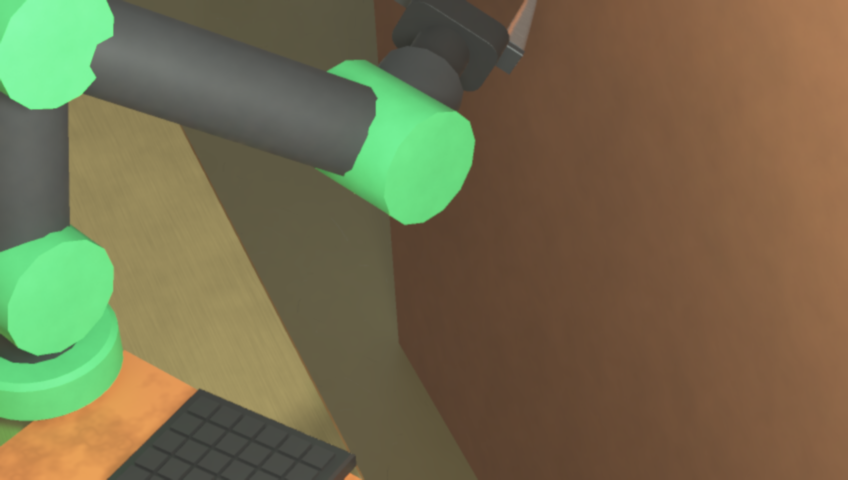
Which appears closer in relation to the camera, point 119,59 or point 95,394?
point 119,59

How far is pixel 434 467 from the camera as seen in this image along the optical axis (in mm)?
2454

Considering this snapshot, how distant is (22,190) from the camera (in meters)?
1.316

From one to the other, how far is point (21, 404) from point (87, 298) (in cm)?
8.8

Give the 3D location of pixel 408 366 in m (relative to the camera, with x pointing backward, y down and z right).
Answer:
(-2.596, 0.161, -0.020)

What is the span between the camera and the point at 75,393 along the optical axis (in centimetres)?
139.5

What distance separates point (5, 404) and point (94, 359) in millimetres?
67

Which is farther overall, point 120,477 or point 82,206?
point 82,206

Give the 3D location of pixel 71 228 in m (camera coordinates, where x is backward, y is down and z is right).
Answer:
(-1.363, -0.008, -0.236)

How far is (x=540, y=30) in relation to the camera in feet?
5.925

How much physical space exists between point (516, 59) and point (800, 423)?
1.125 ft

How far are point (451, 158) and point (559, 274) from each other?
53.8cm

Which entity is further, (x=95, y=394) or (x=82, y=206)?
(x=82, y=206)

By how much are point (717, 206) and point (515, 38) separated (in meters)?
0.198

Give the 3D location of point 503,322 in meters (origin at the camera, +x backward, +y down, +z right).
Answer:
(-2.157, 0.087, 0.084)

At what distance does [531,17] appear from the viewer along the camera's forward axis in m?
1.566

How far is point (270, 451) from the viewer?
4.413ft

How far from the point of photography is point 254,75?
134.2 cm

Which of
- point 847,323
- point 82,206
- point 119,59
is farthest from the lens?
point 82,206

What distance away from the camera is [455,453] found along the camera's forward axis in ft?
8.108

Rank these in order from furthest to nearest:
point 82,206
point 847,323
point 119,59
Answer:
1. point 82,206
2. point 847,323
3. point 119,59

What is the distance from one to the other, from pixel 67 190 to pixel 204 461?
201mm

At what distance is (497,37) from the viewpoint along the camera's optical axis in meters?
1.505
